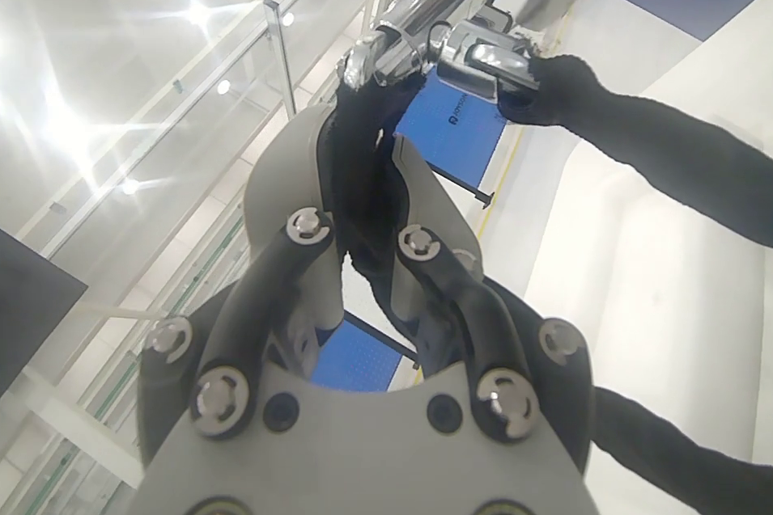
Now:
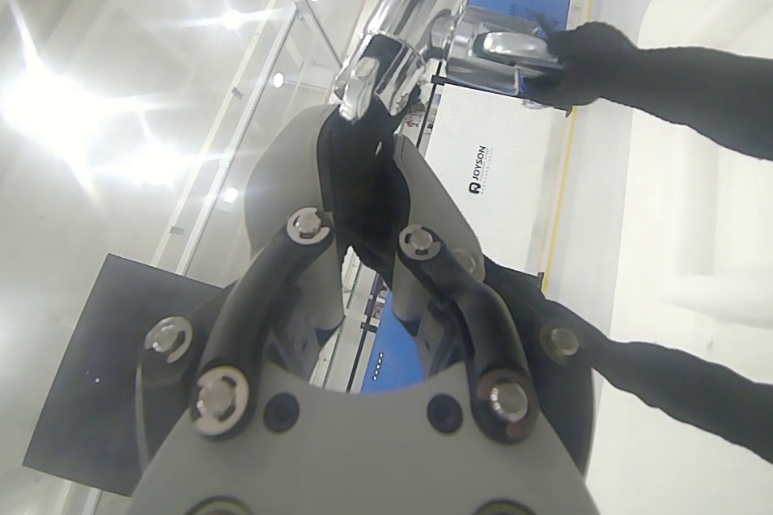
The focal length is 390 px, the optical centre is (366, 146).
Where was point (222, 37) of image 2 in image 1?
[182, 28]
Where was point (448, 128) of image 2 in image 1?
hidden
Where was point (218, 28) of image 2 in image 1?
[181, 19]
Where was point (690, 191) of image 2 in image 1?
[580, 311]
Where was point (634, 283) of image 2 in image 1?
hidden
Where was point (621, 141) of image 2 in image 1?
[523, 244]
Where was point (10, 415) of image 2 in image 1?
out of view
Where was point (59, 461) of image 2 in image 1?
out of view
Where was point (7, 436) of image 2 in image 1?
out of view
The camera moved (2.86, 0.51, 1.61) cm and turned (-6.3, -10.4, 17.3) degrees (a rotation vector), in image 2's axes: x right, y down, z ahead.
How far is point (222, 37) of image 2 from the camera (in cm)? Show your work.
In image 1: (182, 28)
Lens distortion: small
With the camera's turn undone = (182, 28) rotated by (6.3, 10.4, -17.3) degrees = (226, 39)
Shift in x = 226 - 222 = 4 px, too small to triangulate
Estimated depth ≈ 419.8 cm
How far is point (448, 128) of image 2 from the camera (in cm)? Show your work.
In image 1: hidden, so can't triangulate
Estimated depth ≈ 330.7 cm
